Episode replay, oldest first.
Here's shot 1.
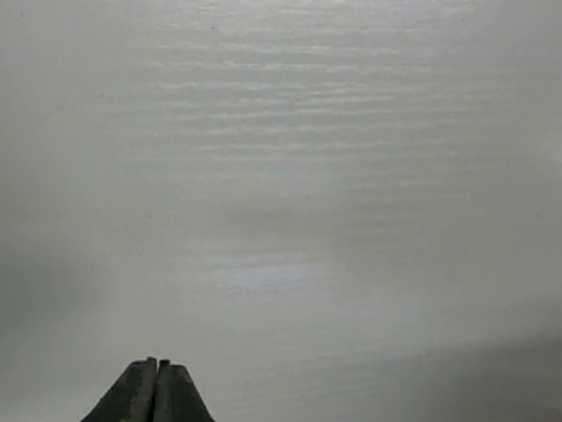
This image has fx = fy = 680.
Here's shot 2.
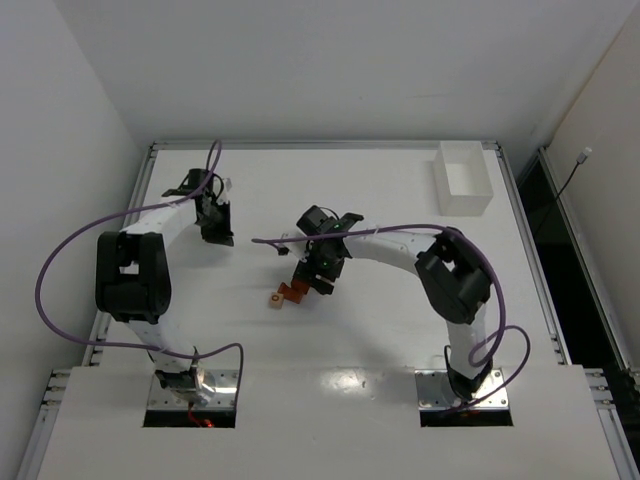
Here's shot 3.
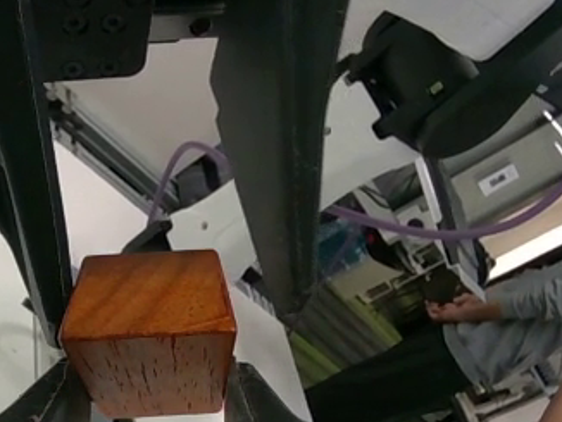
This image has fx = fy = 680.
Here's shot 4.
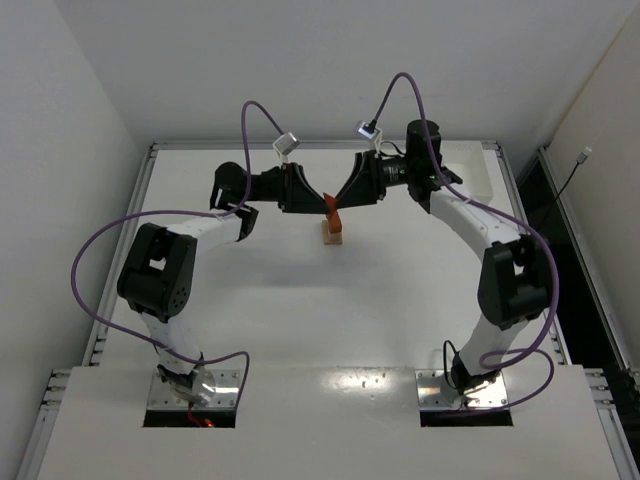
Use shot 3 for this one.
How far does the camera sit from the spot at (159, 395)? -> Roughly 13.8 cm.
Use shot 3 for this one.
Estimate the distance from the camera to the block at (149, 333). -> 11.7 cm, roughly.
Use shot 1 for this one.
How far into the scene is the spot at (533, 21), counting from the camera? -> Around 19.7 cm.
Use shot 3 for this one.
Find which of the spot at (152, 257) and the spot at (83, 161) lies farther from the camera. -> That's the spot at (83, 161).
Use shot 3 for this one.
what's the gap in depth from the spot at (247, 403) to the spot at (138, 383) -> The spot at (138, 383) sits 2.3 cm further back.
